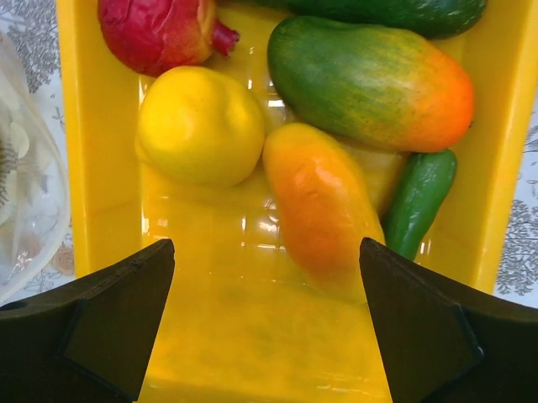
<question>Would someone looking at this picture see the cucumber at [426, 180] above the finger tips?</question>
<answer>Yes.</answer>
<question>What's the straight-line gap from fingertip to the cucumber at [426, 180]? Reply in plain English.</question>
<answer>The gap between the jaw tips and the cucumber at [426, 180] is about 111 mm.</answer>
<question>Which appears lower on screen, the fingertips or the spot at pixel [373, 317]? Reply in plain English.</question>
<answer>In the image, the spot at pixel [373, 317] appears lower than the fingertips.</answer>
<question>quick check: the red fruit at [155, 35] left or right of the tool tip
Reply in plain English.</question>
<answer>The red fruit at [155, 35] lies to the gripper's left.</answer>
